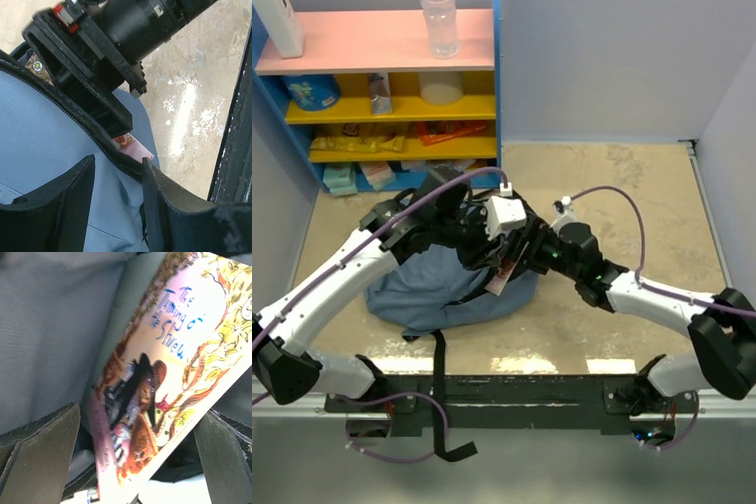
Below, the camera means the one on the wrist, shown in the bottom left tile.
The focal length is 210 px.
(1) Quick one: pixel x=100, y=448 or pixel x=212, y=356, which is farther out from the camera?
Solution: pixel x=100, y=448
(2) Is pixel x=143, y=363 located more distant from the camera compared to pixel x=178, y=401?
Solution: Yep
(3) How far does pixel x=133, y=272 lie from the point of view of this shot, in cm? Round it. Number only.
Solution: 22
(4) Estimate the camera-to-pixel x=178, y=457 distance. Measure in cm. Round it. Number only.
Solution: 26
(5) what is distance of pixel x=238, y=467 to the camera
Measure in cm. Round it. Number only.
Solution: 8
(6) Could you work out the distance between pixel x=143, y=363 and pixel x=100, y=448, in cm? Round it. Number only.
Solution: 9
